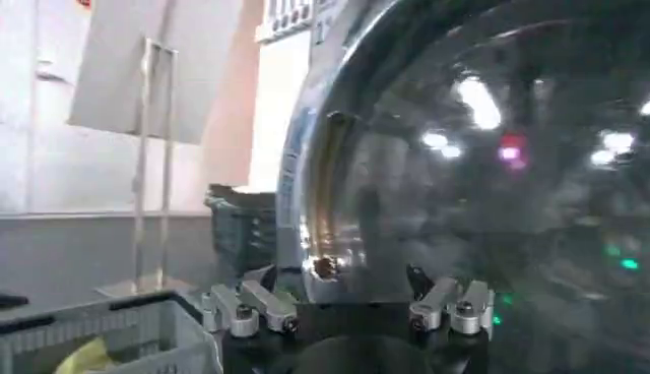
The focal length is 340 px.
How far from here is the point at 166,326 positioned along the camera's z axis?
0.766 m

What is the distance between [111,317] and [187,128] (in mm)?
1081

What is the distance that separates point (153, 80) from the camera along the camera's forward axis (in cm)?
137.8

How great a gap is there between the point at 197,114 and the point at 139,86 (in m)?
0.316

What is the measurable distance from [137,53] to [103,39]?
0.129 meters

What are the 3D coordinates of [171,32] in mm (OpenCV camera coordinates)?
(-661, -675, 1395)

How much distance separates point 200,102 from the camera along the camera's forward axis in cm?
161.9

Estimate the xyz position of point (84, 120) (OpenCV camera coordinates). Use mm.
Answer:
(-869, -260, 1183)

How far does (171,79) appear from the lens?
144.5 cm

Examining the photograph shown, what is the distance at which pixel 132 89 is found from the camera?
1309mm

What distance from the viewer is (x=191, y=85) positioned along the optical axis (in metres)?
1.553

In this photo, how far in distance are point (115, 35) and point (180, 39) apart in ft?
0.931

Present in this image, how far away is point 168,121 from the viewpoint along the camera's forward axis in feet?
4.810

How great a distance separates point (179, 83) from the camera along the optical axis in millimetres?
1493

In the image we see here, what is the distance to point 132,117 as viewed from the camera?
1334 mm

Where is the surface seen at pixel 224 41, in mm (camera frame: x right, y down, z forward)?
(-513, -749, 1647)
